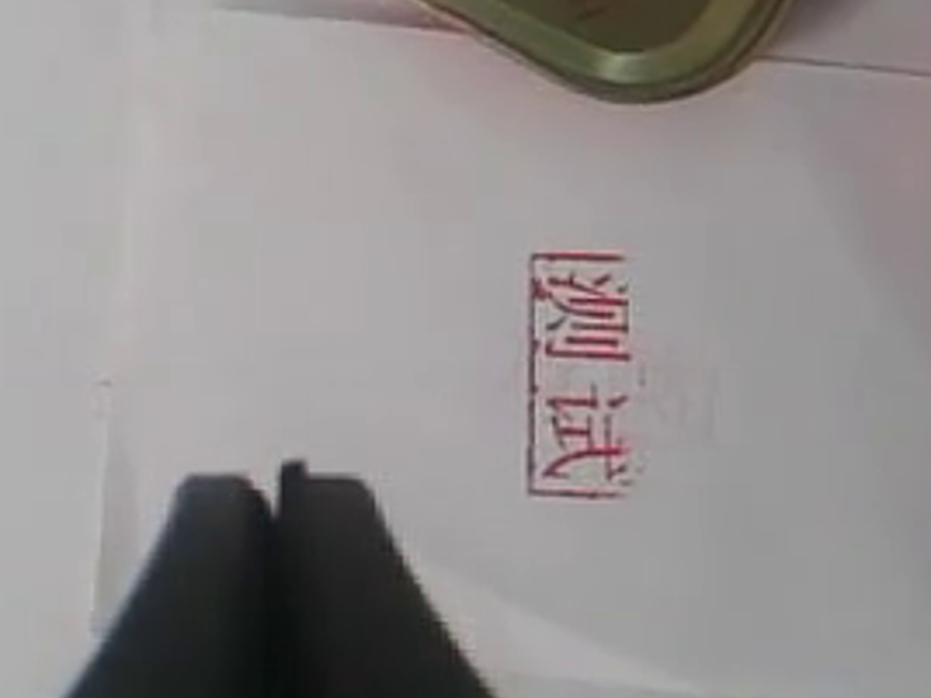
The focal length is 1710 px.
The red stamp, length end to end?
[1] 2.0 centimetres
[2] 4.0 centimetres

[2] 4.0 centimetres

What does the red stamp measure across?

1.7 centimetres

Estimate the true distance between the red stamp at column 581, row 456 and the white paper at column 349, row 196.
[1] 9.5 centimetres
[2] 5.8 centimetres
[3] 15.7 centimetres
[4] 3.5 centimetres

[2] 5.8 centimetres

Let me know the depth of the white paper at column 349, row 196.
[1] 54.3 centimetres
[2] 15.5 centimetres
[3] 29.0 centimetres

[3] 29.0 centimetres

